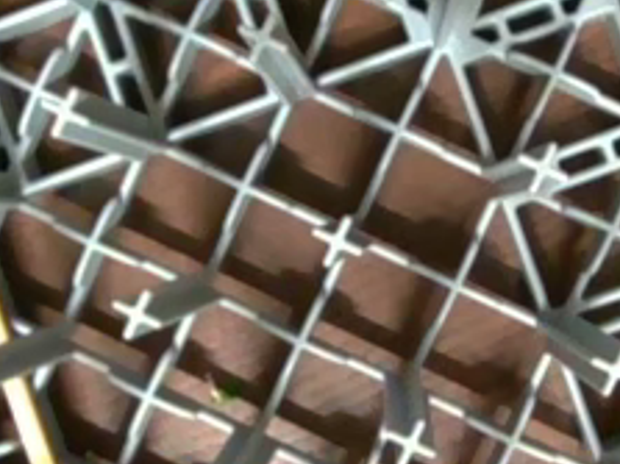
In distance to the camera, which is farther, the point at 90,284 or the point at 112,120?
the point at 90,284

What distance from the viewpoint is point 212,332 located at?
0.319 metres

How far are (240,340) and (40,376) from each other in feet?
0.228

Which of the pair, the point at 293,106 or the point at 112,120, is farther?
the point at 293,106

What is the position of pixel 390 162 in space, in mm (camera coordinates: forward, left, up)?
(307, -28, 24)

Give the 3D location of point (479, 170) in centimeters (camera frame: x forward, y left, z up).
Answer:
(29.4, -5.6, 2.0)

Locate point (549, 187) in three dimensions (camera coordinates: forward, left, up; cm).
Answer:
(29.1, -7.8, 1.5)

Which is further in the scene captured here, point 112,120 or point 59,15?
point 59,15

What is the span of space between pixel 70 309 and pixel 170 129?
0.229 ft

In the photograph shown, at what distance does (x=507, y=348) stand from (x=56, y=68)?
178 millimetres

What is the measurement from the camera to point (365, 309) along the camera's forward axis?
314mm

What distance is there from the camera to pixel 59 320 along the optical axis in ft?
1.005

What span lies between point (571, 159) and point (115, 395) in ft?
0.582

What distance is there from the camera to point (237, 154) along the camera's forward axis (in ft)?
1.024

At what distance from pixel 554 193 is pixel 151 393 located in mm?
149

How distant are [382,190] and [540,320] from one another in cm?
6.9

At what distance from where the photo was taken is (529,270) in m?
0.294

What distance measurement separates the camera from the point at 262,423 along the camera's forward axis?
0.302m

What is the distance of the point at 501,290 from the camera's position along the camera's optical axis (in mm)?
305

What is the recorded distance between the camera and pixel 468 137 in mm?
303

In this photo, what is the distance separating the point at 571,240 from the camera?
301 mm
